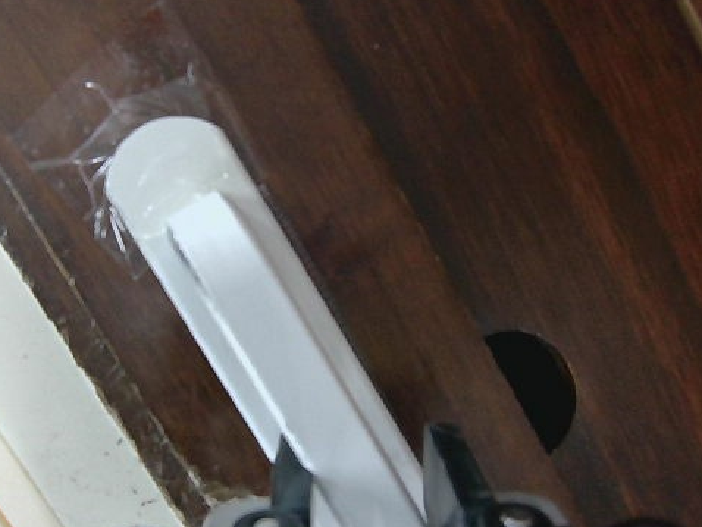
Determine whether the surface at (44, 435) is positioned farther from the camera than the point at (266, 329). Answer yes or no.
yes

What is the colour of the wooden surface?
Dark reddish brown

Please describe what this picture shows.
A close-up view shows a white handle-like fitting on a dark brown wooden surface, with clear tape at its upper end, a dark rounded hole to the right, and dark gripper fingers at the bottom edge.

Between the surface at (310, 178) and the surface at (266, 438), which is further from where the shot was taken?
the surface at (310, 178)

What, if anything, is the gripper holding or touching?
The gripper's fingers are positioned on either side of the white handle-like fitting, although whether they are touching it is not clear.

